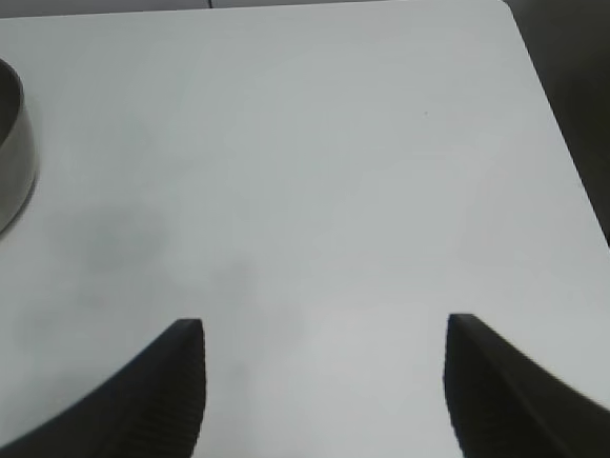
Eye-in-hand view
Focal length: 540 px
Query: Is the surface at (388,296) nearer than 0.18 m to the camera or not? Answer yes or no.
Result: No.
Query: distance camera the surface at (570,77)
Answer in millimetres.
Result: 755 mm.
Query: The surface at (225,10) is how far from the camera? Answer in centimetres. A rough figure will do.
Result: 63 cm.
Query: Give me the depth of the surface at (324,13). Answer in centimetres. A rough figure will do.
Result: 62 cm.
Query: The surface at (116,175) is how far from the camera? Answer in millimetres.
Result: 466 mm.
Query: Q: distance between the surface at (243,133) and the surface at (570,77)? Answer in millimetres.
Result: 518 mm.
